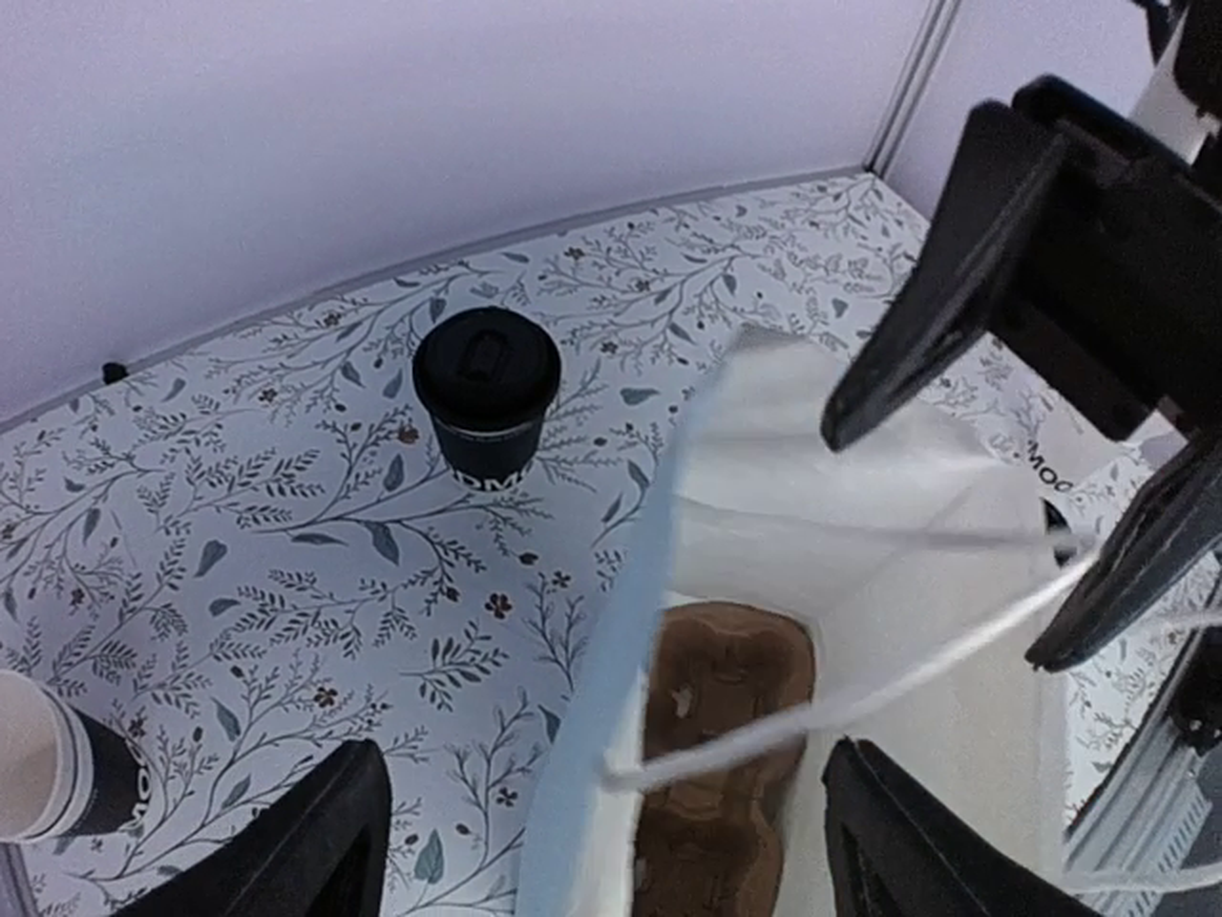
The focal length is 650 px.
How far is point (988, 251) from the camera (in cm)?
10.5
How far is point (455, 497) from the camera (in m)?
0.451
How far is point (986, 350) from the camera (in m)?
0.632
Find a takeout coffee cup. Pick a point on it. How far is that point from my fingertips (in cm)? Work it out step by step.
Where the fingertips would meet: at (607, 779), depth ≈ 9.4 cm
Takeout coffee cup: at (485, 367), depth ≈ 37.0 cm
Forward = object depth − fingertip depth = 37.0 − 9.4 = 27.6 cm
Right of the fingertips ≈ -6.9 cm
Down from the fingertips ≈ -9.9 cm
Straight-line distance = √(forward² + right² + down²) = √(27.6² + (-6.9)² + (-9.9)²) = 30.1 cm
